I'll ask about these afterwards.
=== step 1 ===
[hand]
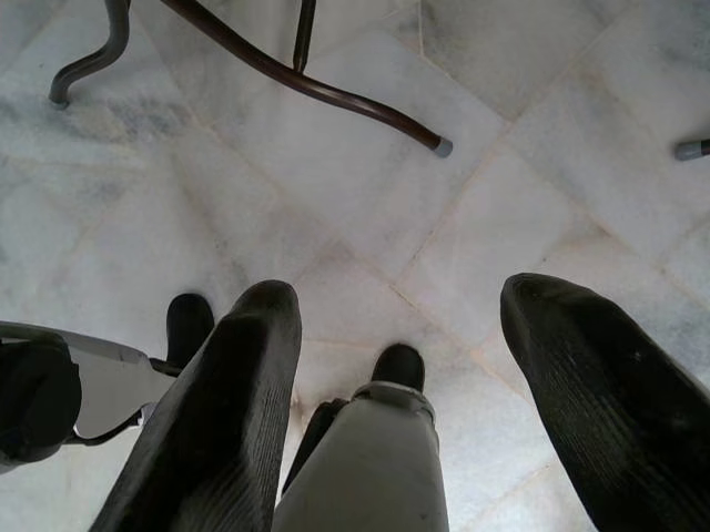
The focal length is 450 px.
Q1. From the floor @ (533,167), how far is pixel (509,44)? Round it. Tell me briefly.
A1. 19 cm

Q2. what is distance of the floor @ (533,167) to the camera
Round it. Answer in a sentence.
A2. It's roughly 64 cm from the lens.

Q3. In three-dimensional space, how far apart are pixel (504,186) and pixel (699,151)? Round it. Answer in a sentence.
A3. They're about 26 cm apart.

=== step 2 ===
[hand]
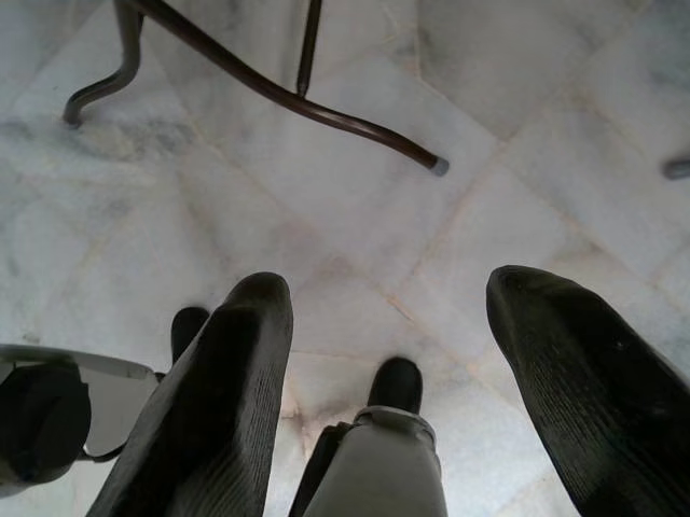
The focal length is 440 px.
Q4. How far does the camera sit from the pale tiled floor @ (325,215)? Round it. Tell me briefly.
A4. Looks like 67 cm.

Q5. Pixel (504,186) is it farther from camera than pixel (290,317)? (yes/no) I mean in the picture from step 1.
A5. Yes

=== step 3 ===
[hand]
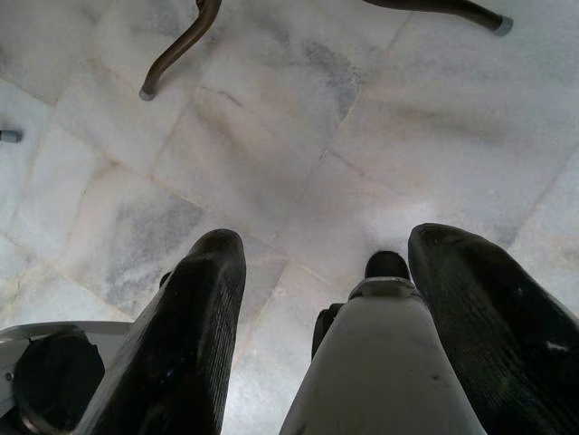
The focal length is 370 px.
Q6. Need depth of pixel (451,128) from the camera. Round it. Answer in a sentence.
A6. Pixel (451,128) sits about 58 cm away.

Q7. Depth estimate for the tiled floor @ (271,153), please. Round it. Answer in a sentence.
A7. It's about 65 cm away.

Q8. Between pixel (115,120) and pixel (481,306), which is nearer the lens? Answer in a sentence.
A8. It looks like pixel (481,306) is nearer.

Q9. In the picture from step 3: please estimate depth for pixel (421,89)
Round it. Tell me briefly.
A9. Somewhere near 60 cm.

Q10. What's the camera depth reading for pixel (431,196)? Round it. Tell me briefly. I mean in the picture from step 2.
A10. Approximately 65 cm.

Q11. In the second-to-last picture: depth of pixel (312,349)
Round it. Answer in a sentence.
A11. I'd estimate 65 cm.

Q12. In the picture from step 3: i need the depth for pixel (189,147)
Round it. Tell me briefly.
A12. 69 cm.

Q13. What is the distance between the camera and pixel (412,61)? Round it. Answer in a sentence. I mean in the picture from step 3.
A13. It's 60 cm away.

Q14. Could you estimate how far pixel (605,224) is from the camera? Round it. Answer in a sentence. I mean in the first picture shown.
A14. The camera is 62 cm from pixel (605,224).

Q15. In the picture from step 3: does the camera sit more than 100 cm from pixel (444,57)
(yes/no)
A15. No

